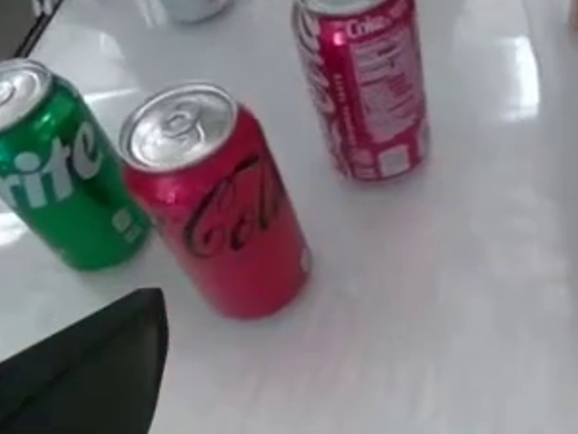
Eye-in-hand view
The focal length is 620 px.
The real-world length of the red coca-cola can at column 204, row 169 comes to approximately 5.0in.
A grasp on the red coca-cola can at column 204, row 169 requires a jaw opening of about 2.4in.
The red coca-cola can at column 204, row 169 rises 4.9in from the table.
